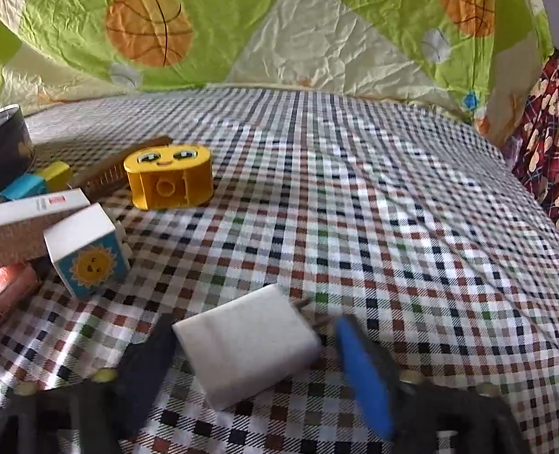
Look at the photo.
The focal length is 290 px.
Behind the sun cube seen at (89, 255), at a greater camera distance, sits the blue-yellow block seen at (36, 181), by 4 cm.
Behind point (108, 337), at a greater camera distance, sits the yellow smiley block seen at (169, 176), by 7 cm.
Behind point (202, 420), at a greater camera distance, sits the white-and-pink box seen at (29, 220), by 2 cm.
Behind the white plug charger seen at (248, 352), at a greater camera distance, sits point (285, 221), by 9 cm.
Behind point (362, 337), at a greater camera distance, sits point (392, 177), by 16 cm.
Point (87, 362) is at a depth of 10 cm.
